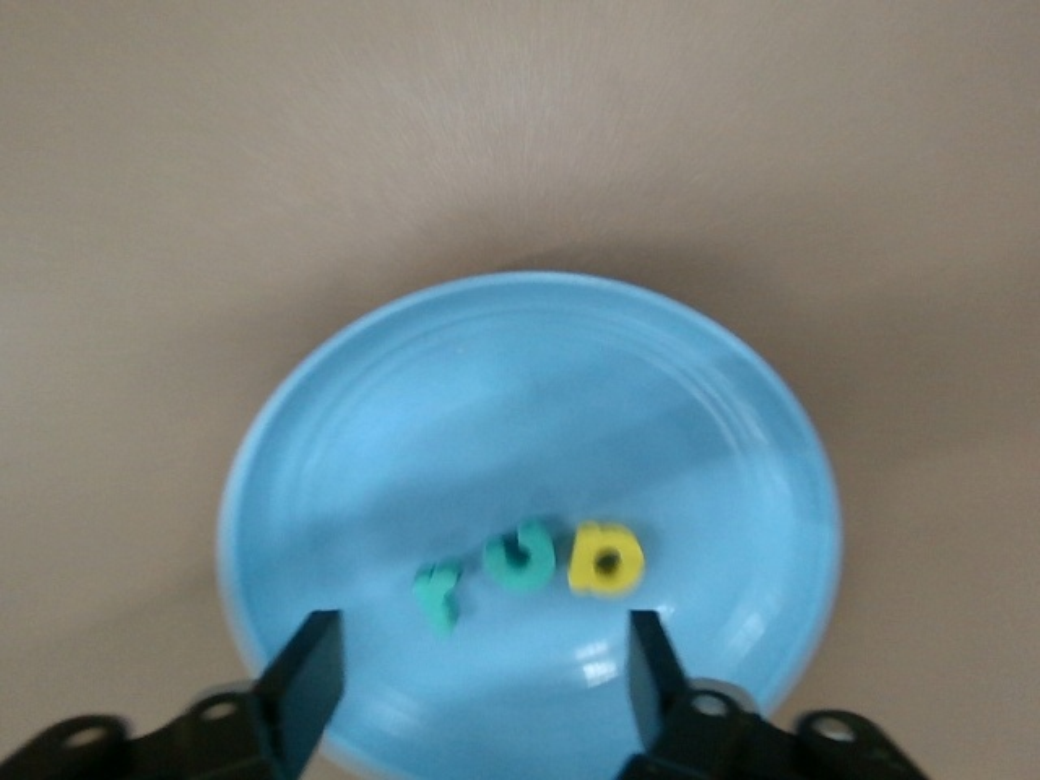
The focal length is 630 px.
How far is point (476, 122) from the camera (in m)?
0.187
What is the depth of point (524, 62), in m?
0.183
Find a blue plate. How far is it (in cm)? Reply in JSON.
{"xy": [485, 405], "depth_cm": 20.6}
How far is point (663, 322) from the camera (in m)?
0.188
